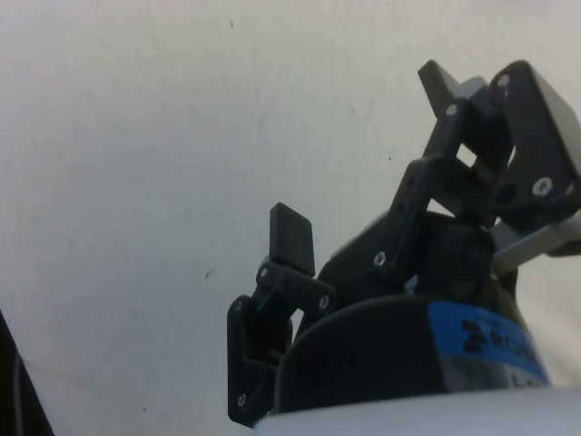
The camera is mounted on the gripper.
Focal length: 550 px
[request] distance camera the spot at (556, 37)
No need to be exact.
[reply] 46cm.
[request] whats closer to the camera the spot at (374, 31) or the spot at (563, 265)
[reply] The spot at (374, 31).
[request] What distance is the spot at (4, 314) from the camera at? No need to be exact.
[reply] 60cm.
[request] What's the camera depth reading for the spot at (126, 197)? No need to be exact.
[reply] 53cm.
